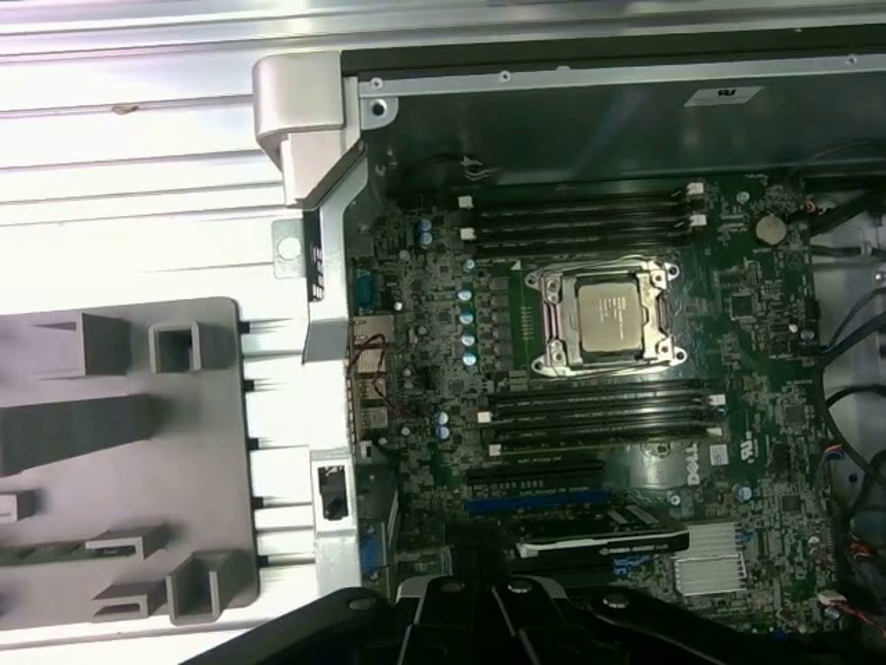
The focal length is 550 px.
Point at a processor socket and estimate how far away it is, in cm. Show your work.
Location: (604, 308)
Endpoints: (545, 322), (668, 312)
Apparent span = √((668 - 545)² + (322 - 312)²) = 123 px
True span ≈ 8.1 cm
Distance = focal length · true span / apparent span = 550 · 8.1 / 123 = 36.2 cm
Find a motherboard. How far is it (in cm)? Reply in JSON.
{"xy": [586, 370], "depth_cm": 35.7}
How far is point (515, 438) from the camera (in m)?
0.354
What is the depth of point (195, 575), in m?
0.341
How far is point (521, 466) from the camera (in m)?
0.355
